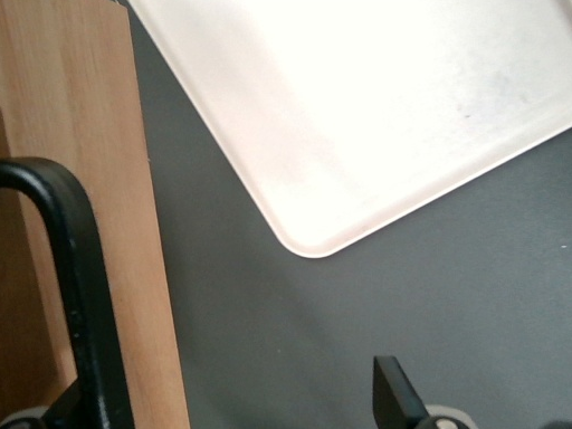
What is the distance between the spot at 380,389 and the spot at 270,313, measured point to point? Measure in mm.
about 285 mm
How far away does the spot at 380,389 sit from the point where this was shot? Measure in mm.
about 125 mm
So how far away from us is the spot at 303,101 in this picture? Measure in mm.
about 352 mm
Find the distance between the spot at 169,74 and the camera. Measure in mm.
about 370 mm
